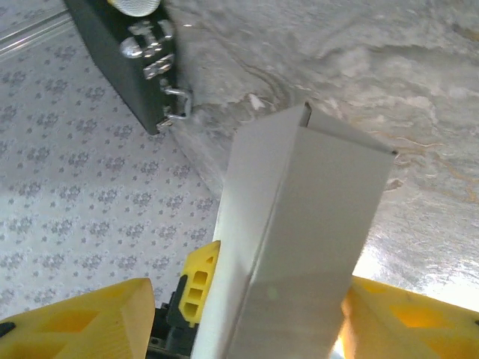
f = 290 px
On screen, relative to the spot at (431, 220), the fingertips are lower.
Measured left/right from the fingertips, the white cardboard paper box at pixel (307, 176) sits 15mm to the right.
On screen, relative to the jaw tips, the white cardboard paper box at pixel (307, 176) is higher.
